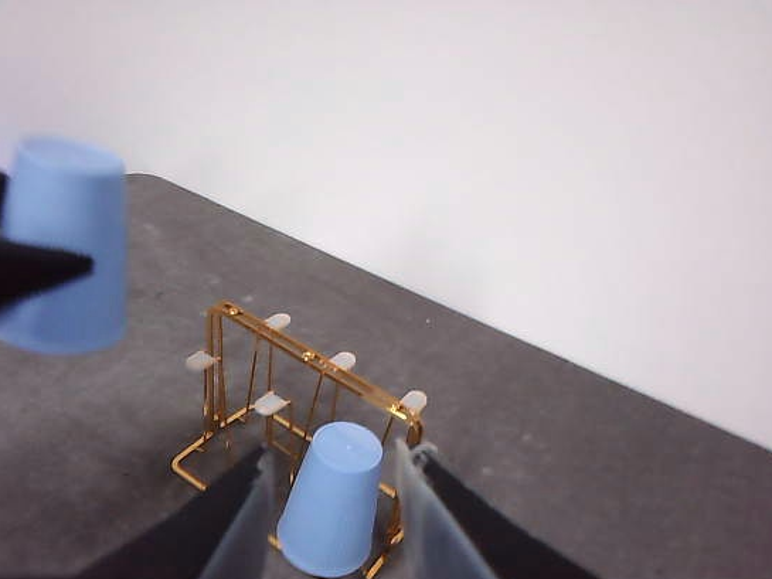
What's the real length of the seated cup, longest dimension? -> ~13 centimetres
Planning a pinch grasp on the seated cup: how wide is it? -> ~7 centimetres
